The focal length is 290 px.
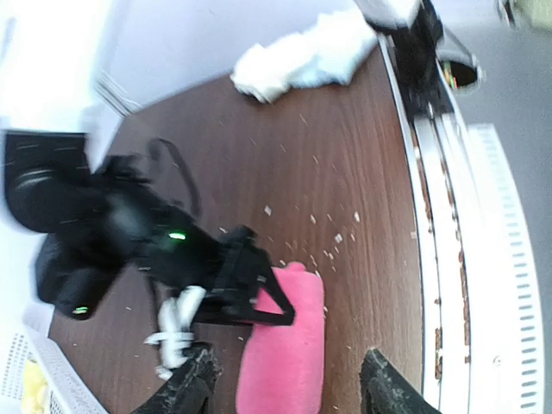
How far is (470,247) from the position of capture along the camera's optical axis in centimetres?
26.0

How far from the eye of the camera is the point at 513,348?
19.8 centimetres

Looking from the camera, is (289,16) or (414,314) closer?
(414,314)

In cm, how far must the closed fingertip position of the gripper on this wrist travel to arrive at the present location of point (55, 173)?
14.5

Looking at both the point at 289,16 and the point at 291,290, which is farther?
the point at 289,16

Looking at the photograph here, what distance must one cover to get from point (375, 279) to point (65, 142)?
290mm

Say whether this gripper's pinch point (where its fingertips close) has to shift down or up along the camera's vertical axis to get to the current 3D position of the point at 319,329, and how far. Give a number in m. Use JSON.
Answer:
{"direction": "down", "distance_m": 0.057}

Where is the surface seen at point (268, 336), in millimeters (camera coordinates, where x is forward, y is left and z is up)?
(251, 13, -111)

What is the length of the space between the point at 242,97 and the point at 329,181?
0.274 meters

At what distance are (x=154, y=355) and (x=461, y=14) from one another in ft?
2.597

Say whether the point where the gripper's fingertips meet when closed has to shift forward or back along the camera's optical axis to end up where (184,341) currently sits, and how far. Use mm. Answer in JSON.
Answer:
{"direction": "forward", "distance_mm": 92}

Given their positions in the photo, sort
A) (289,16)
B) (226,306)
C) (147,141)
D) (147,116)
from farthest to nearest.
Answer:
(147,116), (147,141), (289,16), (226,306)

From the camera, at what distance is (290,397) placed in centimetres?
22.1

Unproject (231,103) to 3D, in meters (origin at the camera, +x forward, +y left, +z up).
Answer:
(0.525, 0.100, 0.217)

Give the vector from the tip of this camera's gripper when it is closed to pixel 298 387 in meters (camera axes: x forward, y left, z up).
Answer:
(0.133, -0.013, -0.099)

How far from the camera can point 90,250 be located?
0.179m

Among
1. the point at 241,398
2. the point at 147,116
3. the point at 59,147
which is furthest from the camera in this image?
the point at 147,116

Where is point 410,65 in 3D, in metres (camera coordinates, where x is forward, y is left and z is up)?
(0.342, -0.177, 0.209)

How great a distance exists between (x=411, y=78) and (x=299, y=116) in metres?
0.183

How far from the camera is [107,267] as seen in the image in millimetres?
189

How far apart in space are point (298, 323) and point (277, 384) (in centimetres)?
6.0

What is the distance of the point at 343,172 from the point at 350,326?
0.619ft

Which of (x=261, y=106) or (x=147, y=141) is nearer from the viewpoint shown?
(x=261, y=106)

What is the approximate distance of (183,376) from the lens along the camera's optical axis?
0.072m

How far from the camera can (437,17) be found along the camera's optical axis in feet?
0.866

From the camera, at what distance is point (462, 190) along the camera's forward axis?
288 millimetres

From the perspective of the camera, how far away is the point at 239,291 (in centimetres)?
20.3
